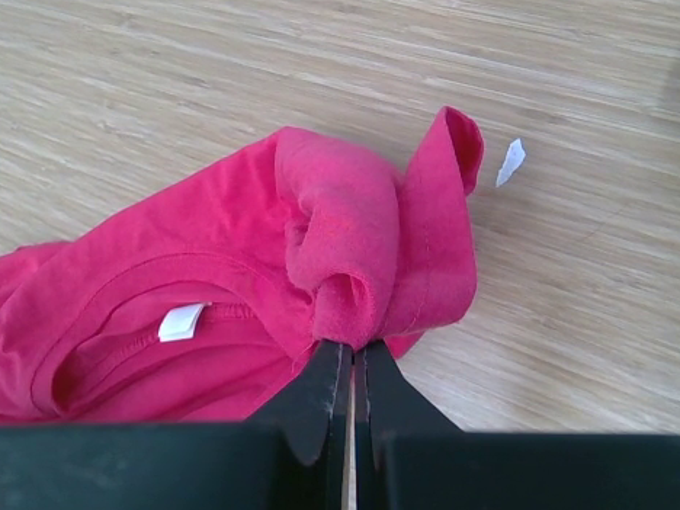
Which is the more faraway one, the spot at <590, 192> or the spot at <353, 73>? Answer in a sentence. -> I'd go with the spot at <353, 73>.
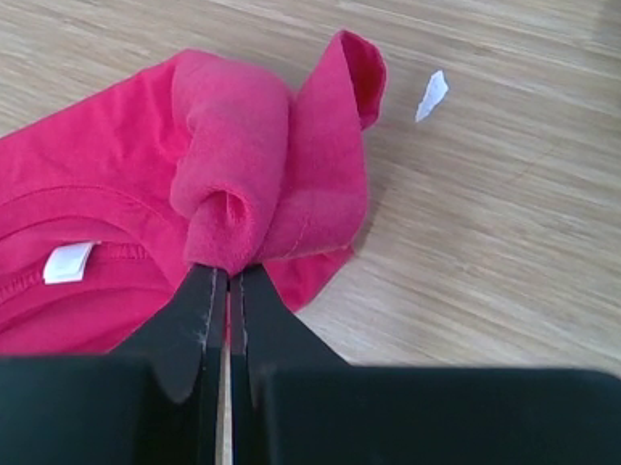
Which is the more faraway one, the spot at <190, 36> or the spot at <277, 137>? Answer in a sentence. -> I'd go with the spot at <190, 36>.
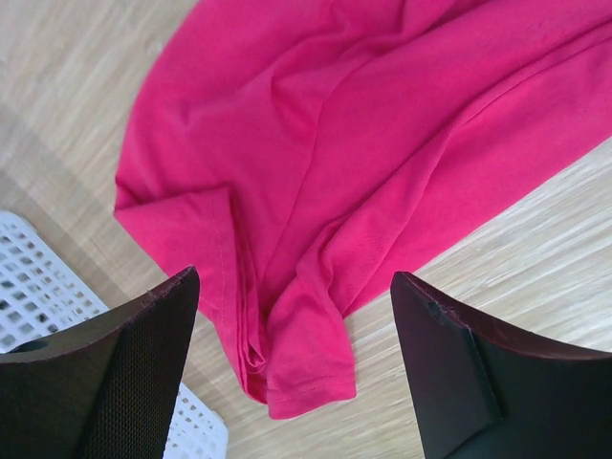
Which is the more faraway one, the spot at <142, 392> or the spot at <86, 406>? Answer in a sentence. -> I'd go with the spot at <142, 392>.
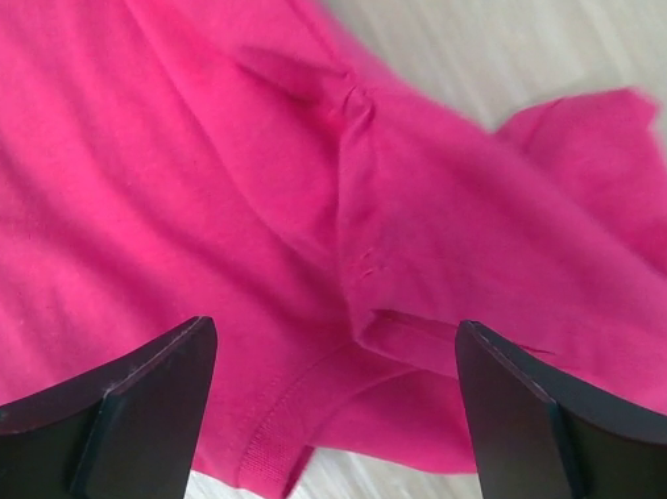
Which is the more faraway one, the spot at <663, 410> or the spot at <604, 32>? Answer in a sentence. -> I'd go with the spot at <604, 32>.
